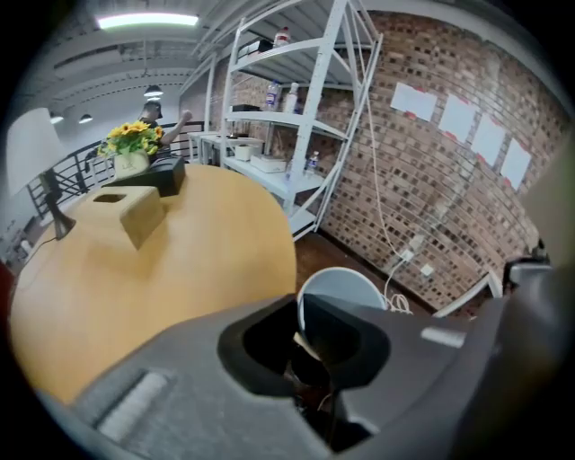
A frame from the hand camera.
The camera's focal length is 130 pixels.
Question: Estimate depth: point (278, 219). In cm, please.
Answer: The camera is 32.6 centimeters from point (278, 219).

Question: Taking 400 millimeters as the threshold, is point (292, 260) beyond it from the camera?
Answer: No.

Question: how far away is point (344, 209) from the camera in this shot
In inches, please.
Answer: 44.8 inches, roughly.

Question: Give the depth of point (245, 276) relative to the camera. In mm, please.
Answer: Estimated at 196 millimeters.

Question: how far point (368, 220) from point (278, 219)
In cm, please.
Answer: Straight line: 97.1 centimeters.

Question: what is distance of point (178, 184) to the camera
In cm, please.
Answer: Somewhere near 31.4 centimeters.

